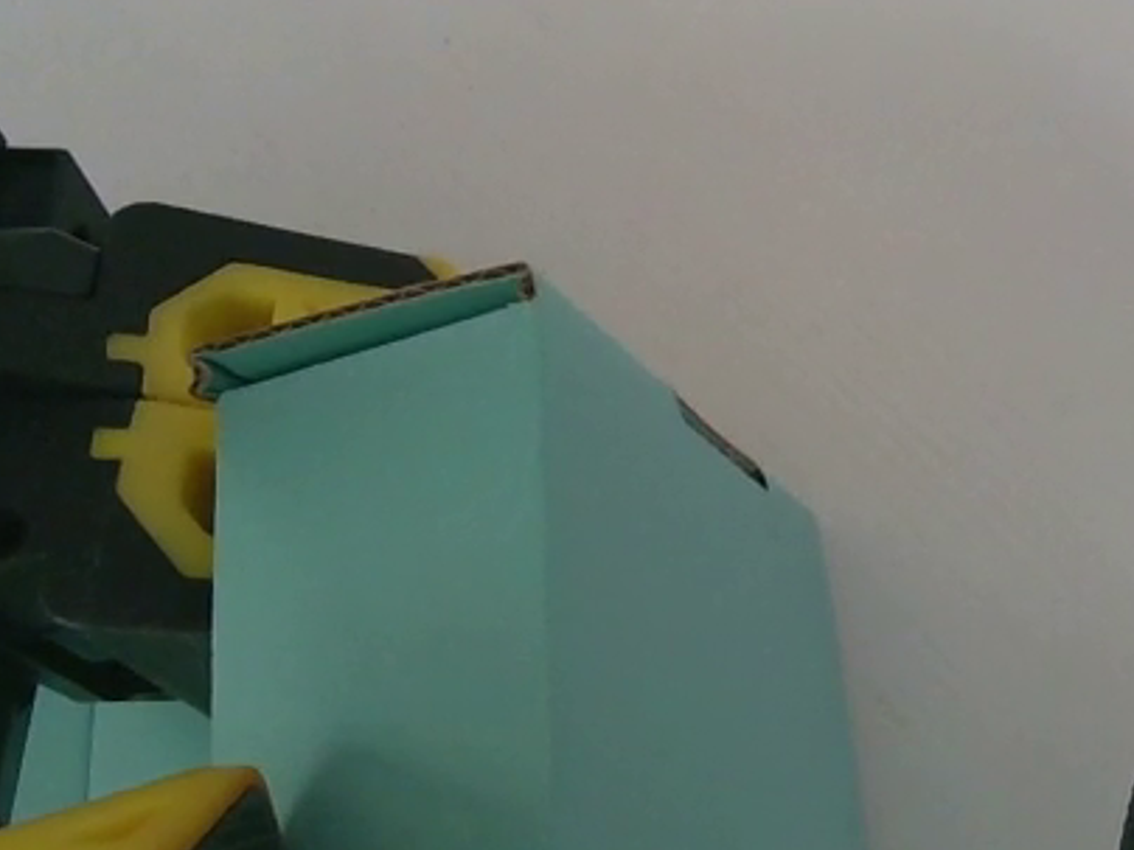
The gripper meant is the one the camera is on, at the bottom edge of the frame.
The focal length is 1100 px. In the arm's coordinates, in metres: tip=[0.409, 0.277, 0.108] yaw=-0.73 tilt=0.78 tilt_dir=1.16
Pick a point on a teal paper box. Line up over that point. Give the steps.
Teal paper box: at (531, 660)
Where the gripper would land: (878, 774)
Gap right in the image ≈ -0.013 m
Gap up in the image ≈ 0.013 m
Image right, in the arm's axes = (cos(yaw), sin(yaw)) = (cos(-0.73), sin(-0.73)) = (0.745, -0.667)
Image up, in the arm's axes = (-sin(yaw), cos(yaw)) = (0.667, 0.745)
Move = gap right × image right + gap up × image up = -0.013 × (0.745, -0.667) + 0.013 × (0.667, 0.745) = (-0.001, 0.018) m
Target = tip + move = (0.409, 0.277) + (-0.001, 0.018) = (0.408, 0.295) m
Length of the move = √((-0.001)² + 0.018²) = 0.018 m
Lined up before moving (within 0.02 m)? 0.018 < 0.02, so yes
